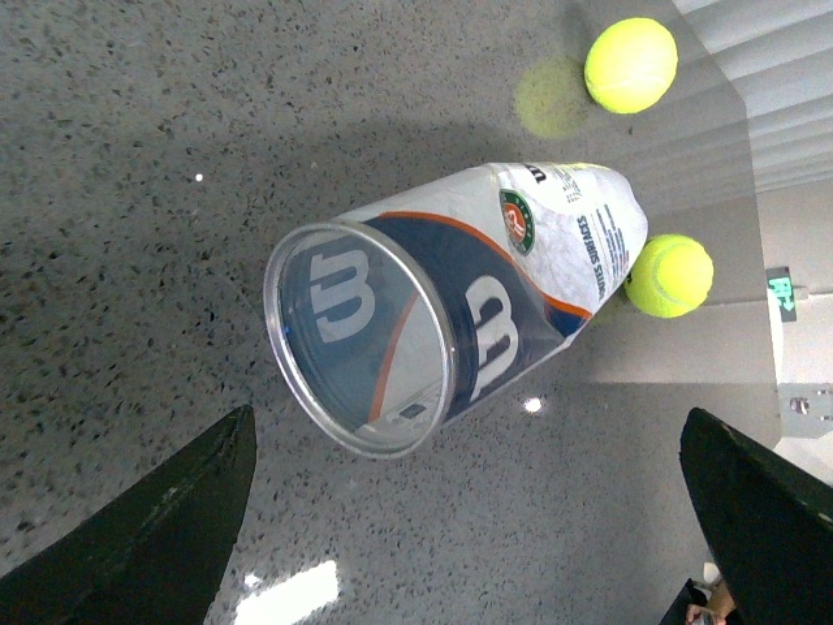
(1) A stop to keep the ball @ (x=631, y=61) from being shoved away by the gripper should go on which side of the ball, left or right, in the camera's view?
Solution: right
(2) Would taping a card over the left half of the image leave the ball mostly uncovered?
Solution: yes
